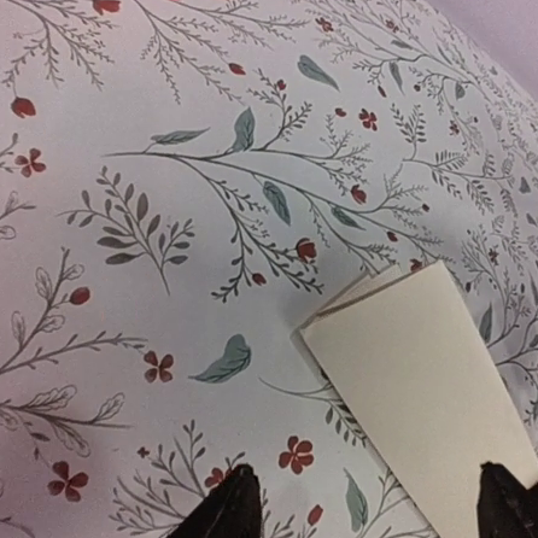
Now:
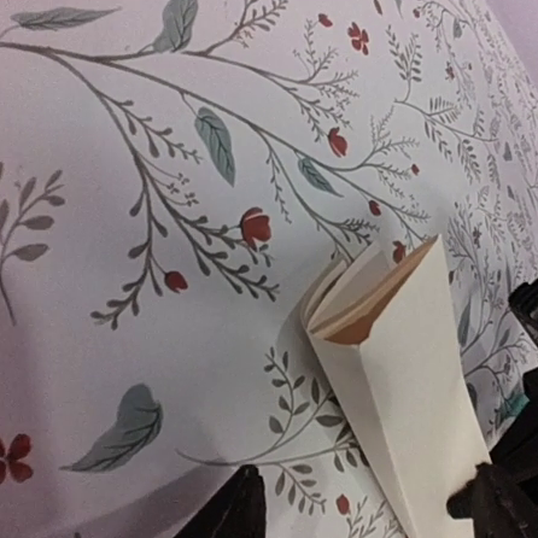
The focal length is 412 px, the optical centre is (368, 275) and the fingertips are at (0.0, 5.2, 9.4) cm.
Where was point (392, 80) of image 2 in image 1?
[399, 144]
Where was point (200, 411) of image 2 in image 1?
[274, 356]
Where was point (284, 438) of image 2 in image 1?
[330, 384]
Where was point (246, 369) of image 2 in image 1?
[303, 334]
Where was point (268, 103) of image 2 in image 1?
[306, 174]
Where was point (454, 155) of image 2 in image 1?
[463, 193]
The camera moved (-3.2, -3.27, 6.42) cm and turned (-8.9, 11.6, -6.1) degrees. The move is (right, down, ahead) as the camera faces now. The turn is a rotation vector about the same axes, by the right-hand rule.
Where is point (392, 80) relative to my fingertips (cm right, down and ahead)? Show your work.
Same point in image 1: (399, 144)
Lens distortion: noticeable, but triangulation still works here
With the camera's turn undone = (399, 144) rotated by (8.9, -11.6, 6.1) degrees = (333, 69)
Disparity in x = 333 - 392 = -59 px
Pixels from centre = 333 - 368 = -35 px
Depth = (focal length * move right - pixels from centre * move ahead) / disparity = (412 * (-3.2) - (-35) * 6.42) / (-59) = (-1318.4 - (-224.7)) / (-59) = -1093.7 / (-59) = 18.5 cm
Right of the camera: about 1.2 cm
Down from the camera: about -9.5 cm
Offset = (right, down, depth) - fingertips = (1.2, -9.5, 18.5) - (0.0, 5.2, 9.4) = (1.2, -14.7, 9.1) cm
Would closing now pinch that exact spot? no
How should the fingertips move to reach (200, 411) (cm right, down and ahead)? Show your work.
Same point in image 1: (274, 356)
Lens distortion: too large to triangulate
Estimated depth: about 9.5 cm
Right of the camera: about -4.3 cm
Down from the camera: about 3.5 cm
Offset = (right, down, depth) - fingertips = (-4.3, 3.5, 9.5) - (0.0, 5.2, 9.4) = (-4.3, -1.7, 0.1) cm
Would closing now pinch that exact spot? maybe
